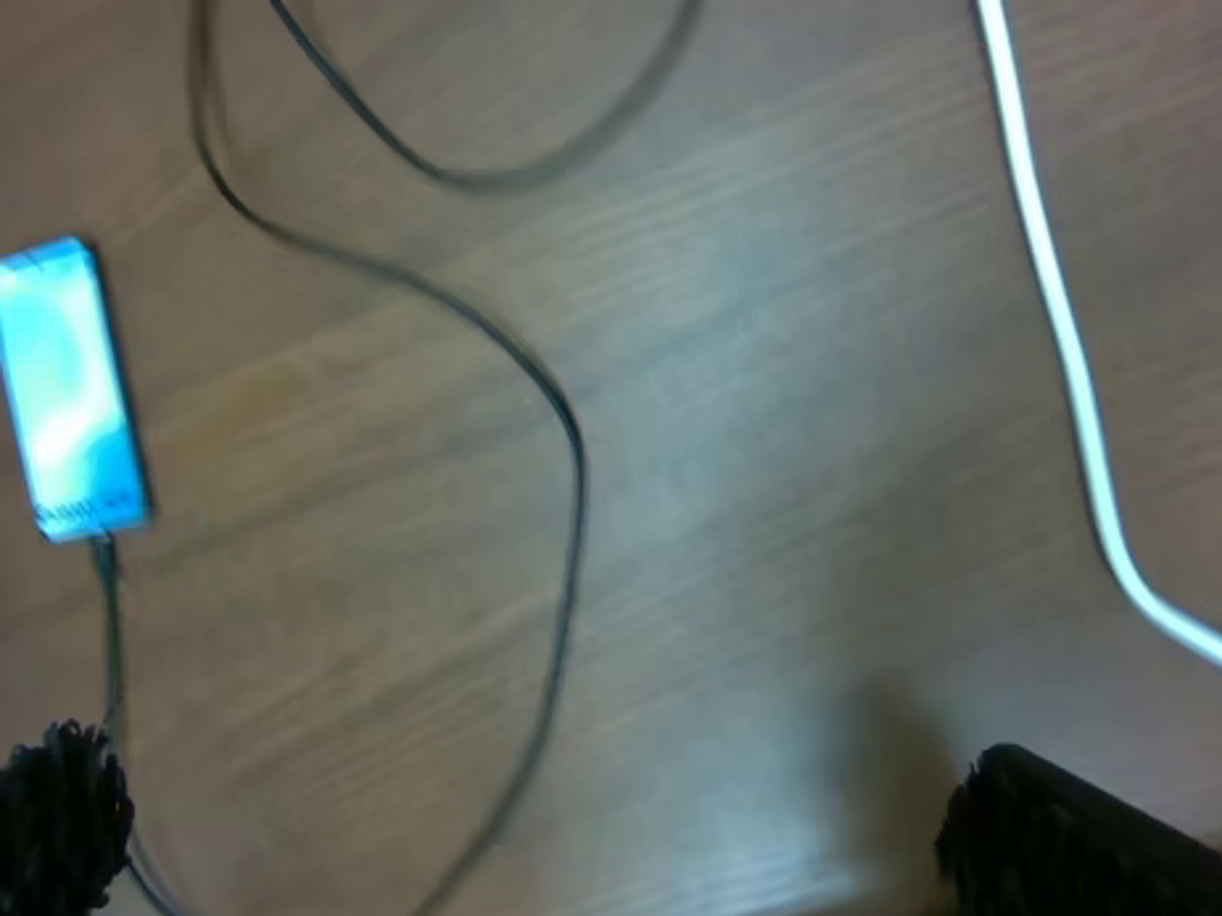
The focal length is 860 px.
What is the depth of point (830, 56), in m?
0.369
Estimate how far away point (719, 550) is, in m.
0.398
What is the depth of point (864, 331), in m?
0.375
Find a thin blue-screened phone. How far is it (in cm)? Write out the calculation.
Location: (80, 458)
Endpoints: (33, 250), (98, 533)
Apparent size = √((98 − 33)² + (533 − 250)²) = 290 px
Actual size ≈ 16.0 cm
Distance = focal length × actual size ÷ apparent size = 860 × 16.0 ÷ 290 = 47.4 cm
